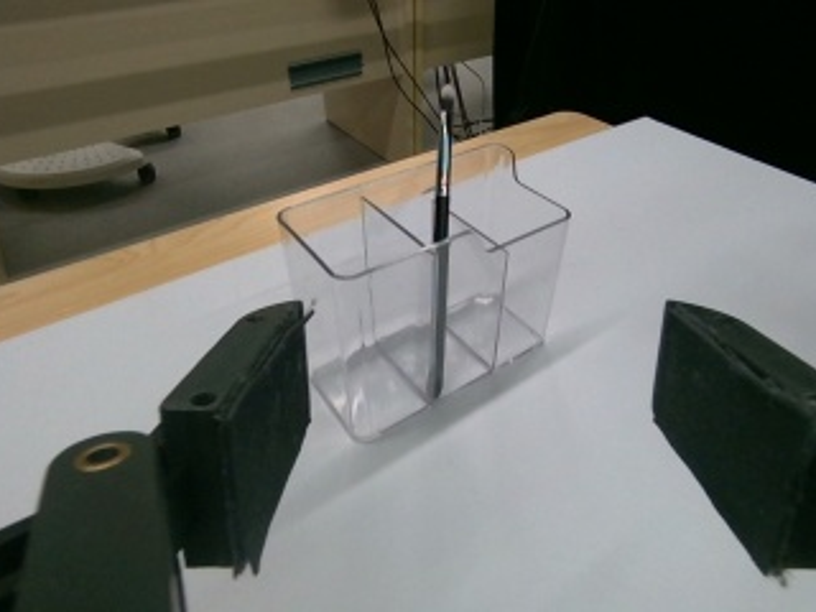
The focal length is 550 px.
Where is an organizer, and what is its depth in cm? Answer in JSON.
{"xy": [393, 348], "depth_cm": 24.0}
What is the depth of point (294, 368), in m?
0.091
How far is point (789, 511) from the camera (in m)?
0.069
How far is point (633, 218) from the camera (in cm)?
42.8
